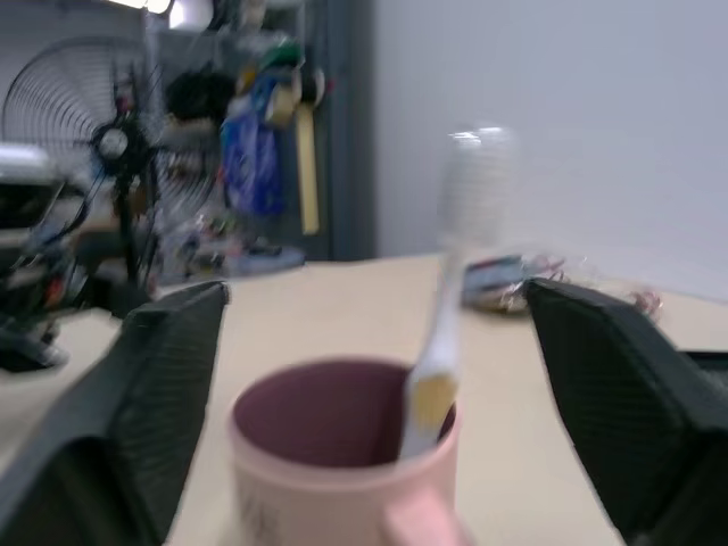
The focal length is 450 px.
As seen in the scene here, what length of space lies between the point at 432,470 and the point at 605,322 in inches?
3.76

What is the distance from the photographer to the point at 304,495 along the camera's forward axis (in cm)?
13.3

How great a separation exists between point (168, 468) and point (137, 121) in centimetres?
105.6

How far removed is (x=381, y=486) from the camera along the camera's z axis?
0.442ft

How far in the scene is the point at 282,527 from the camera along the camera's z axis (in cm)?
13.7

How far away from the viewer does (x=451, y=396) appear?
172mm

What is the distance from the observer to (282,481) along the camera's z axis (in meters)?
0.14

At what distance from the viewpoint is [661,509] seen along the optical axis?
0.06 m

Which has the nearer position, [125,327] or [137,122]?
[125,327]

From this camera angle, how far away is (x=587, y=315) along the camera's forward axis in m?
0.07

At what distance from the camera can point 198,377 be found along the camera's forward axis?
82mm

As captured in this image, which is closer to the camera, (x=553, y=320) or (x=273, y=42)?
(x=553, y=320)

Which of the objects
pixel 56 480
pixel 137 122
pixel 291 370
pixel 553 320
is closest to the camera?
pixel 56 480

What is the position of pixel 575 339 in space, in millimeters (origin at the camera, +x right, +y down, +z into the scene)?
(38, 12, 79)

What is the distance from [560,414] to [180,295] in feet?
0.26

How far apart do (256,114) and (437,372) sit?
1.07 m

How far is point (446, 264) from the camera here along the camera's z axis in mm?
183

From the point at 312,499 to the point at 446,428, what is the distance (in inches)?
2.46

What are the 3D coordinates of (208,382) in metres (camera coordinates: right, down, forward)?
(-0.030, 0.022, 0.090)

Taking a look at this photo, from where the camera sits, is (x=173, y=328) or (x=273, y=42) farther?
(x=273, y=42)

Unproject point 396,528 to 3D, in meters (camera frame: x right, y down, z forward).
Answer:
(0.011, 0.075, 0.131)

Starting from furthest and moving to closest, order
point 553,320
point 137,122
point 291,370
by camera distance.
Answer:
point 137,122, point 291,370, point 553,320

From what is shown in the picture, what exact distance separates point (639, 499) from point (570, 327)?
0.03m
